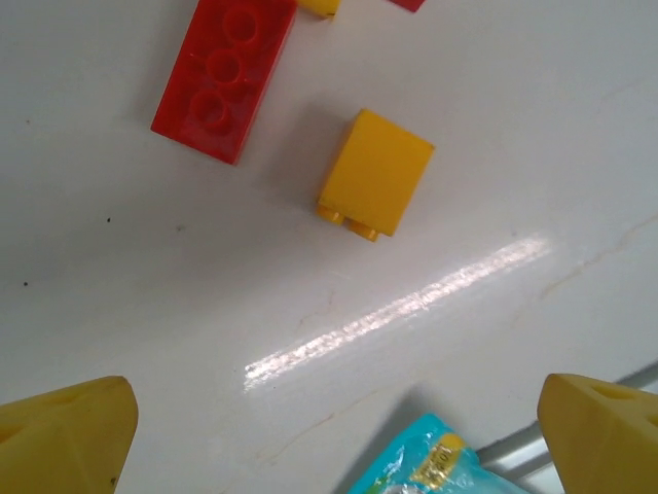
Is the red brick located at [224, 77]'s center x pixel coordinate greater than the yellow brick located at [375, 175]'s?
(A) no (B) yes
(A) no
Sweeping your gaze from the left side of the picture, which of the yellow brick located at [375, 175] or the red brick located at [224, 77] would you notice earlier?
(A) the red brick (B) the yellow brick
(A) the red brick
